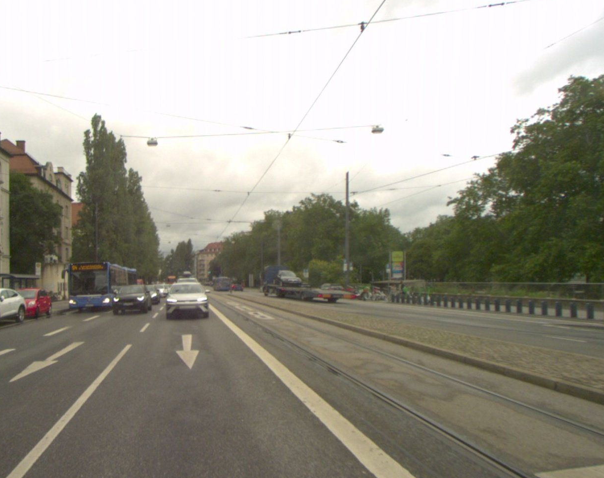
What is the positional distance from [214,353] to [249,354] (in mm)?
738

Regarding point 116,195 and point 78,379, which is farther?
point 116,195

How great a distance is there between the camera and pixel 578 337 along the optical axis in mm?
14336

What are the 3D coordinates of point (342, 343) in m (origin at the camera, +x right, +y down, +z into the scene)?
(0.80, 2.50, 11.14)

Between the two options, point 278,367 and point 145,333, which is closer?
point 278,367

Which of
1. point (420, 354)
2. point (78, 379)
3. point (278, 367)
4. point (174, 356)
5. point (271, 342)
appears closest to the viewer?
point (78, 379)

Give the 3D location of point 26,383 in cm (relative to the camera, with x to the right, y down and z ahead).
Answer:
(-467, 242, 658)

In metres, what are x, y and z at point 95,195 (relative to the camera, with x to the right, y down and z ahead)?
(-29.44, -6.40, 59.63)

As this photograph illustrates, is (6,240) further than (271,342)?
Yes

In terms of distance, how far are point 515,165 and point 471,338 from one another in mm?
54780

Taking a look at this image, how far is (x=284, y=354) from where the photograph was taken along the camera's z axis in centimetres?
943

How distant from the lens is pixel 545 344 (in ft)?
39.8

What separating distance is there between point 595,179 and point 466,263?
52.9 feet

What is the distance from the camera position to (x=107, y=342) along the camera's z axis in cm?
1165

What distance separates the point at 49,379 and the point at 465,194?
69.3 meters

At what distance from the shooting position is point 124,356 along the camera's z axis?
9243 millimetres

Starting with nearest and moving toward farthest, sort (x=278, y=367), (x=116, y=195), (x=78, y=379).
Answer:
(x=78, y=379) < (x=278, y=367) < (x=116, y=195)

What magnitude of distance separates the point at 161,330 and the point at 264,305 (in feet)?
36.9

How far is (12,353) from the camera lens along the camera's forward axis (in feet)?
31.4

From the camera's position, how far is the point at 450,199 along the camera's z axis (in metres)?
72.4

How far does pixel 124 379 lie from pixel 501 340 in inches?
369

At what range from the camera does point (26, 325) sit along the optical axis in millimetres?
16587

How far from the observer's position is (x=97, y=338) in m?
12.5
